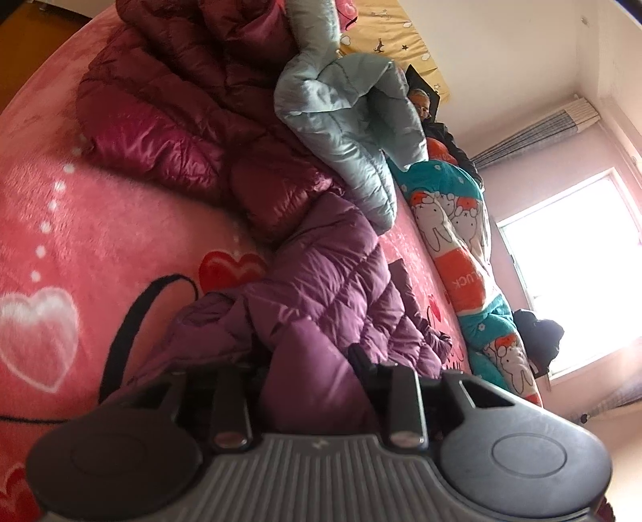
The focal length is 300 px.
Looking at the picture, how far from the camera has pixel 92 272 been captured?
0.137m

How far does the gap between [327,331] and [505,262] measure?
2.268 m

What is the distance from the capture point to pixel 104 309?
0.137 meters

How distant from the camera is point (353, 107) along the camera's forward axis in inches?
9.98

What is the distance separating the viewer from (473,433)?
0.058 metres

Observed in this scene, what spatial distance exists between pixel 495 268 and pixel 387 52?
1.692 meters

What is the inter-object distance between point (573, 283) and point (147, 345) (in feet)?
8.240

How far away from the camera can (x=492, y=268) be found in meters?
2.048

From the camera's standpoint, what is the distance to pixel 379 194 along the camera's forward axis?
0.341 metres

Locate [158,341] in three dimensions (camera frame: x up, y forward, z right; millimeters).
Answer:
(-36, 161, -98)

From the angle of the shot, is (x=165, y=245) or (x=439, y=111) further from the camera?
(x=439, y=111)

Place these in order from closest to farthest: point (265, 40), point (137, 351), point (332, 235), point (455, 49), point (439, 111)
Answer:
point (137, 351) → point (265, 40) → point (332, 235) → point (455, 49) → point (439, 111)

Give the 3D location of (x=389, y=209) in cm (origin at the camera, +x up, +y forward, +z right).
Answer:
(9.5, 37.9, 9.1)

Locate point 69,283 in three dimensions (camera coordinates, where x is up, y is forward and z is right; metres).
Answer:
(-0.001, 0.122, -0.136)

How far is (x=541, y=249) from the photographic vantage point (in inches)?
73.29

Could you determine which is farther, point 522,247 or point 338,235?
point 522,247

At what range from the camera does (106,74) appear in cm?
14.0

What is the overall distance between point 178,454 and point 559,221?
2626 mm

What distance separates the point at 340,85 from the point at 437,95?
68.55 inches

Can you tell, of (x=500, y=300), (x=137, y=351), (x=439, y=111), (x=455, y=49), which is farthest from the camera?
(x=439, y=111)

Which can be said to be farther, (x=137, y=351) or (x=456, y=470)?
(x=137, y=351)

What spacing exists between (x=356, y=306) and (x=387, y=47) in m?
1.650

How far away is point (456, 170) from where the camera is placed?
97.1 cm
